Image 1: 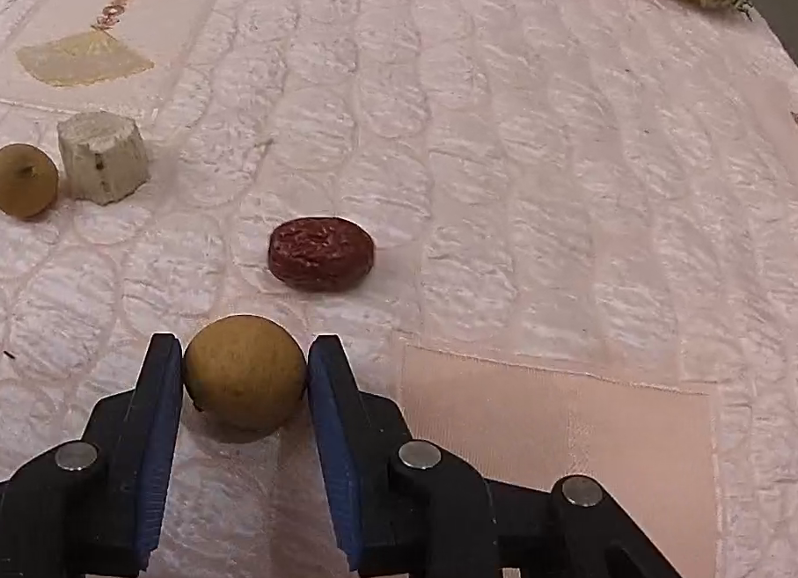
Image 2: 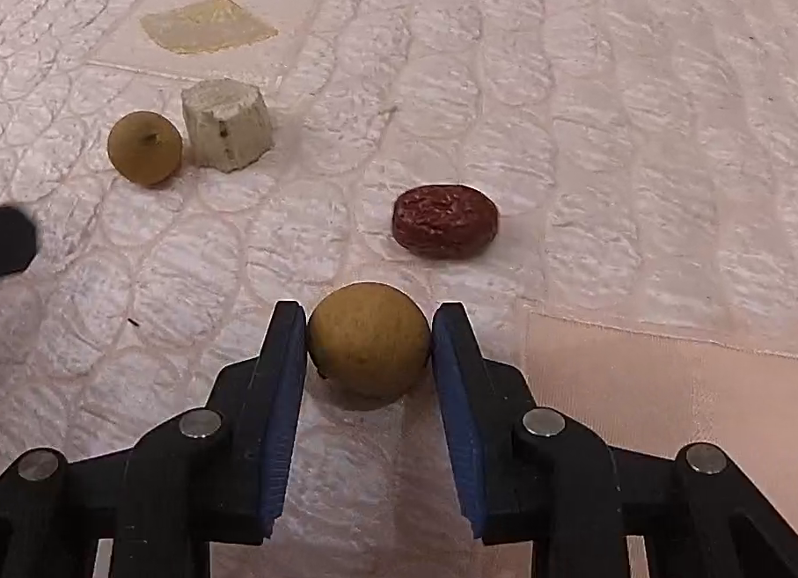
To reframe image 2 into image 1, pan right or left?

right

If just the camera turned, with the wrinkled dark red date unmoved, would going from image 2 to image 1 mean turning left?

no

